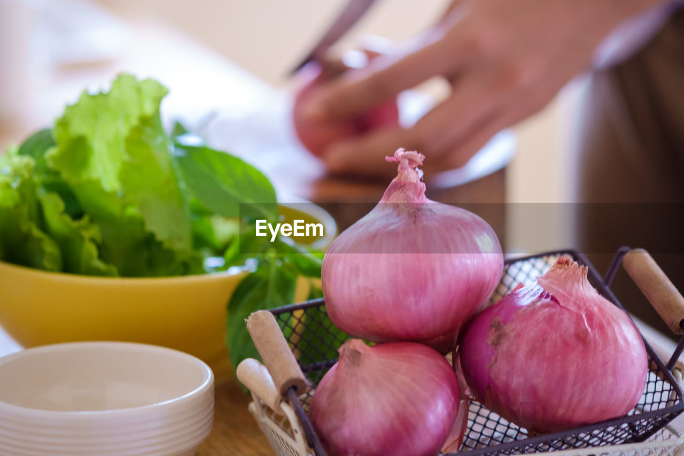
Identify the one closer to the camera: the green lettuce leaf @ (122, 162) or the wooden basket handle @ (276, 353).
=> wooden basket handle
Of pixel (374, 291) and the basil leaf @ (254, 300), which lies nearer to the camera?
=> pixel (374, 291)
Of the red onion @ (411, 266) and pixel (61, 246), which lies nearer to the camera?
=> red onion @ (411, 266)
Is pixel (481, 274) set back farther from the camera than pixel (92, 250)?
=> Nope
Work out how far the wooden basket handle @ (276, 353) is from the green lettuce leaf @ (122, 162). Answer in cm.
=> 17.7
